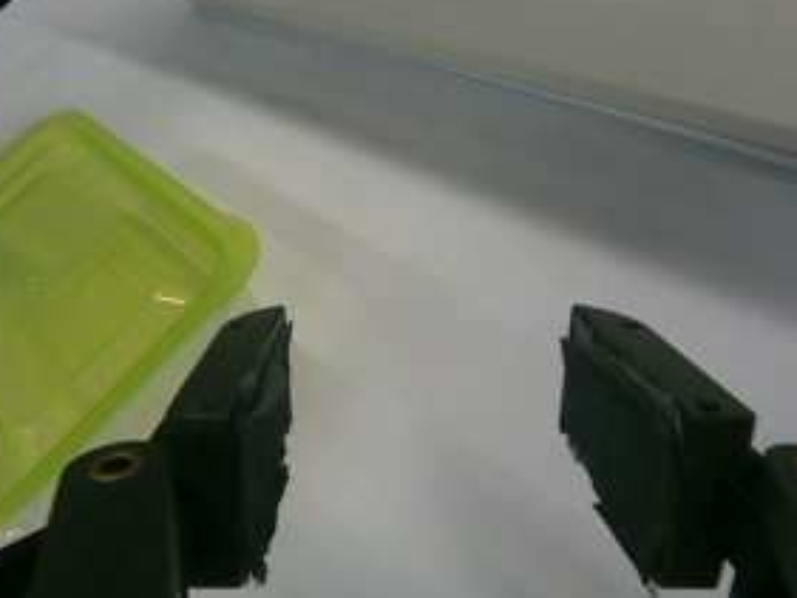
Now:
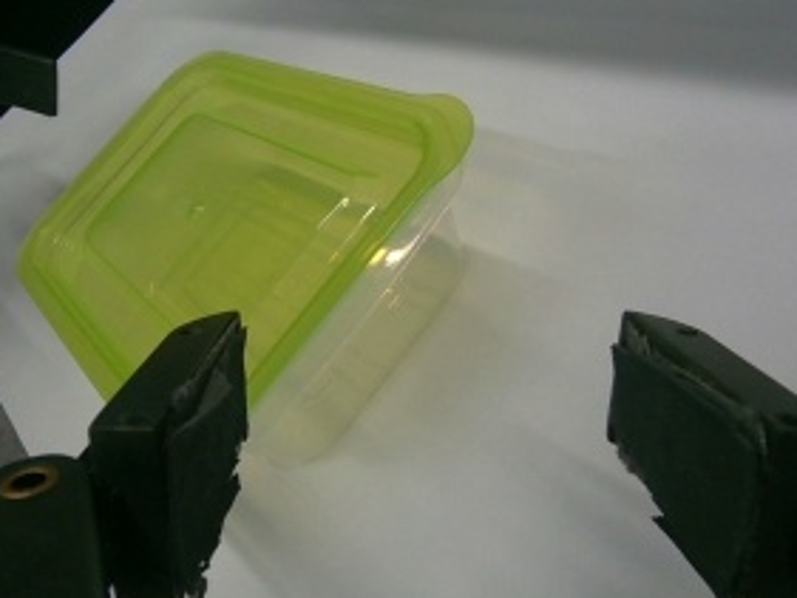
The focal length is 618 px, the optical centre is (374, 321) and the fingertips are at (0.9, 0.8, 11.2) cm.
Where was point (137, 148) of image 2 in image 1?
out of view
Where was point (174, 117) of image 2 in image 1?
[28, 171]
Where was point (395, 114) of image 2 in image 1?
[203, 225]
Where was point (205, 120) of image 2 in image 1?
[54, 180]
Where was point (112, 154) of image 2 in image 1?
out of view
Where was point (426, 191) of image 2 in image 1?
[220, 300]
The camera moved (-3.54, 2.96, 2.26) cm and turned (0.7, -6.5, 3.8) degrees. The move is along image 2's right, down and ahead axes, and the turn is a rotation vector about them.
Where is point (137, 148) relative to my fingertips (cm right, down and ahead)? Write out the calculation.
Match in image 1: out of view, so can't triangulate
Depth ≈ 22.6 cm
Right of the camera = (x - centre x) × depth / focal length = (137 - 374) × 22.6 / 618 = -8.7 cm
Down from the camera = (y - centre y) × depth / focal length = (148 - 321) × 22.6 / 618 = -6.3 cm
Offset = (right, down, depth) - fingertips = (-8.7, -6.3, 22.6) - (0.9, 0.8, 11.2) = (-9.6, -7.1, 11.4) cm
Between the fingers? no
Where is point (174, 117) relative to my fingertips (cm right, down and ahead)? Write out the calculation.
Match in image 1: (28, 171)
Lens distortion: small
Corrected for the turn = (28, 171) rotated by (-0.7, 6.5, -3.8) degrees = (107, 207)
Parallax in y = 207 - 117 = 90 px
Pixels from centre = 207 - 321 = -114 px
Depth = (focal length × move down - pixels from centre × move ahead) / parallax = (618 × 2.96 - (-114) × 2.26) / 90 = (1829.28 - (-257.64)) / 90 = 2086.92 / 90 = 23.2 cm
Right of the camera = (x - centre x) × depth / focal length = (174 - 374) × 23.2 / 618 = -7.5 cm
Down from the camera = (y - centre y) × depth / focal length = (117 - 321) × 23.2 / 618 = -7.7 cm
Offset = (right, down, depth) - fingertips = (-7.5, -7.7, 23.2) - (0.9, 0.8, 11.2) = (-8.4, -8.5, 12.0) cm
Between the fingers? no
